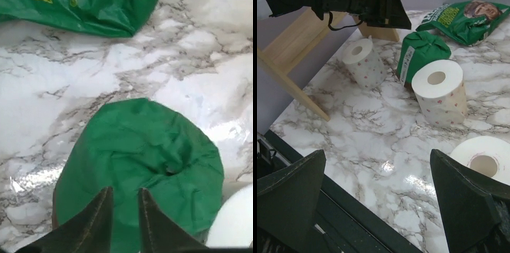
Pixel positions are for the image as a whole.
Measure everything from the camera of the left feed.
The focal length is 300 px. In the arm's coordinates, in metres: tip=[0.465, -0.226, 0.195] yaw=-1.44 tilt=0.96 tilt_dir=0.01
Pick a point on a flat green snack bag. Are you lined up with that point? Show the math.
Flat green snack bag: at (43, 1)
Where the gripper would land if lowered straight down: (106, 187)
Gap right in the image ≈ -0.060 m
Gap up in the image ≈ 0.171 m
Image right, in the arm's axes = (cos(yaw), sin(yaw)) = (cos(-1.44), sin(-1.44)) = (0.130, -0.991)
Image up, in the arm's axes = (-sin(yaw), cos(yaw)) = (0.991, 0.130)
Move = gap right × image right + gap up × image up = -0.060 × (0.130, -0.991) + 0.171 × (0.991, 0.130) = (0.162, 0.082) m
New position = tip + move = (0.465, -0.226) + (0.162, 0.082) = (0.627, -0.144) m
Length of the move = √(0.162² + 0.082²) = 0.182 m
Lined up (within 0.02 m)? 0.182 ≥ 0.02, so no
